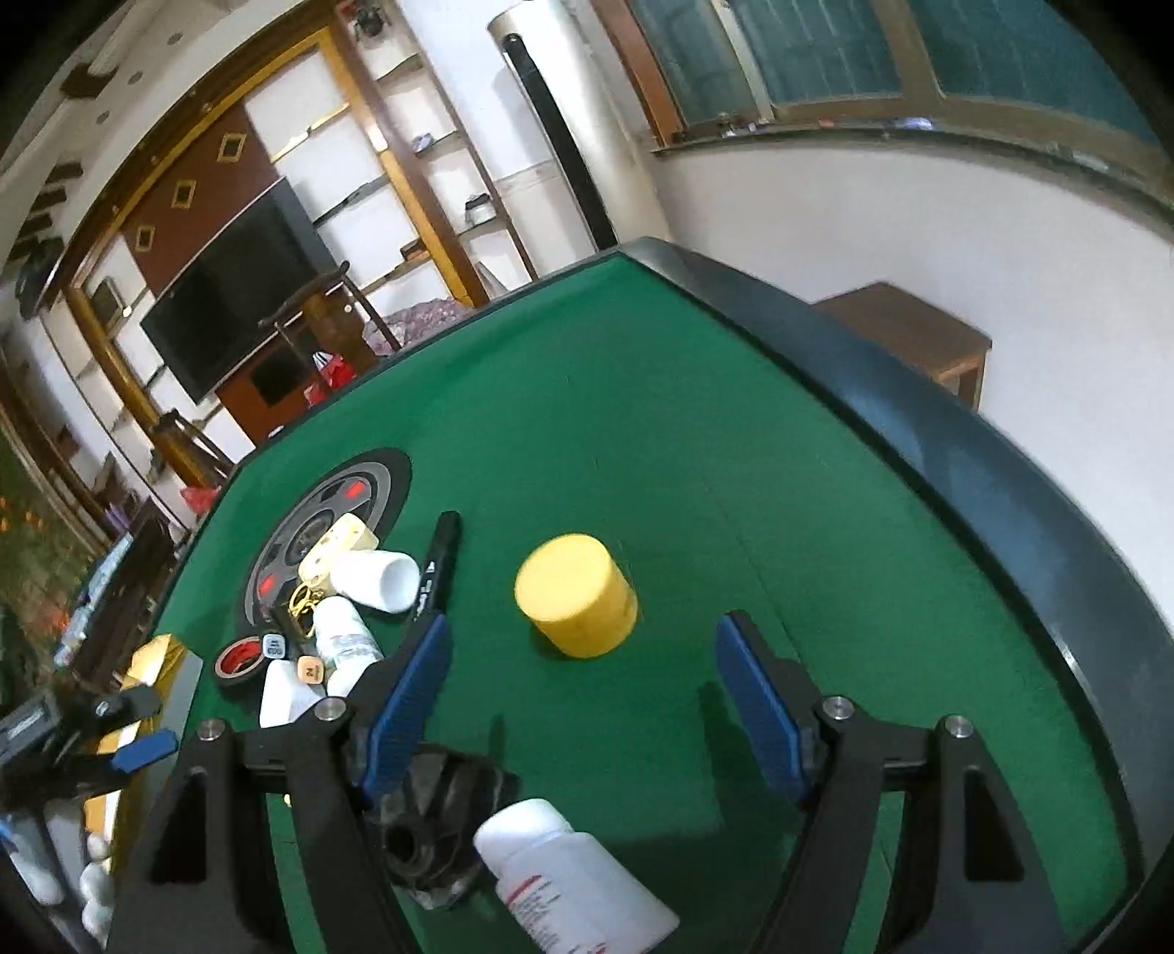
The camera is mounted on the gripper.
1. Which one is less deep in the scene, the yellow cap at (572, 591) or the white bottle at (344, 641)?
The yellow cap.
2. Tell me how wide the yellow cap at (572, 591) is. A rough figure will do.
4 cm.
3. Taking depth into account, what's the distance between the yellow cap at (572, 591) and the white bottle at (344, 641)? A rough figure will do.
12 cm.
